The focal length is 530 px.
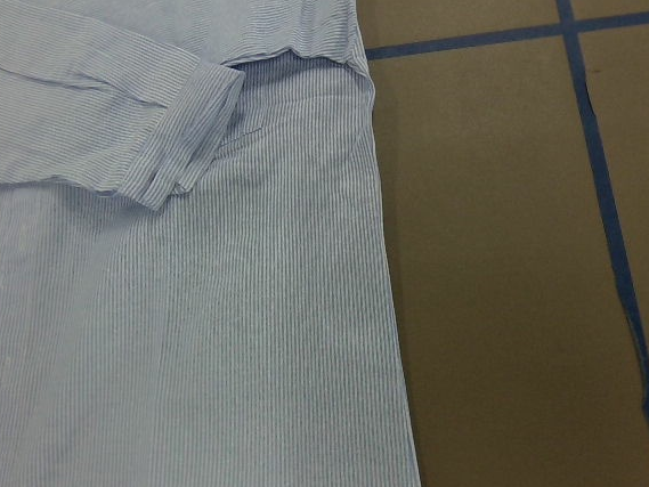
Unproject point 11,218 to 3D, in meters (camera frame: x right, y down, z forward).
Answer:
(-0.230, -0.019, 0.390)

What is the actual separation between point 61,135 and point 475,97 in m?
0.31

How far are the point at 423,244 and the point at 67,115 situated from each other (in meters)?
0.28

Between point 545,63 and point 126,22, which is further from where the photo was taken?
point 126,22

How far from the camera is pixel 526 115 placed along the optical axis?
35.4 centimetres

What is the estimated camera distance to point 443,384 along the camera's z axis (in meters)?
0.32

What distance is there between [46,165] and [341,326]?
0.25 m

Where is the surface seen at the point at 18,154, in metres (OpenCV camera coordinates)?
(-0.232, -0.068, 0.402)

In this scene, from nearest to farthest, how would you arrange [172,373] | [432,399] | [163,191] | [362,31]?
1. [432,399]
2. [172,373]
3. [163,191]
4. [362,31]

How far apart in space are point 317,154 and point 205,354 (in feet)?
0.50

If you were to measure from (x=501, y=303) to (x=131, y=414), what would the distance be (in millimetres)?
241

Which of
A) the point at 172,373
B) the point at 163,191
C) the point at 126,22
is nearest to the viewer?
the point at 172,373

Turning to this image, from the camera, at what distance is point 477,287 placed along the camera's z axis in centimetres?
32.9

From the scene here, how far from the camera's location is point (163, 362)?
342mm

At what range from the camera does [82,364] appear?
35.0cm

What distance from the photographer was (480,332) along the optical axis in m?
0.32

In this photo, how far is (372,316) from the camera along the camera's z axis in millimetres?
331

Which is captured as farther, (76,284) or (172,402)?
(76,284)

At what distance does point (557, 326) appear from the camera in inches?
12.39

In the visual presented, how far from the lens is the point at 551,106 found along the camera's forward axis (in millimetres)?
353

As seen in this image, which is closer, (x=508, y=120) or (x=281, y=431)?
(x=281, y=431)

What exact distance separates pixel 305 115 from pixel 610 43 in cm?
21.7

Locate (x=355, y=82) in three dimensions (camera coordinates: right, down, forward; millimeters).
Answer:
(22, -117, 380)
